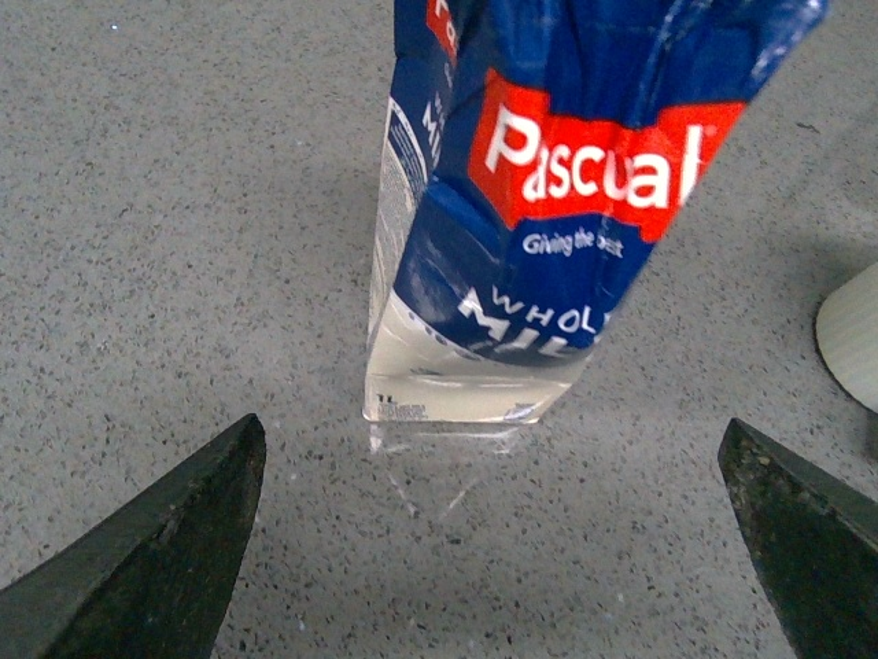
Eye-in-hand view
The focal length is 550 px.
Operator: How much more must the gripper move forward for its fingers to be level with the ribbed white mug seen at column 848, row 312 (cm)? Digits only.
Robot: 14.5
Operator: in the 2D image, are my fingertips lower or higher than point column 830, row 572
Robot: higher
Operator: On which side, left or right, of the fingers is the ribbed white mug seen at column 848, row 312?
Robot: right
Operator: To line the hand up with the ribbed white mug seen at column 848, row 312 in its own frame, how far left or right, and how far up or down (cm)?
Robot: 18.0 right / 4.9 down
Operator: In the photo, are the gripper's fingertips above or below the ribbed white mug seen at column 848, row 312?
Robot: below
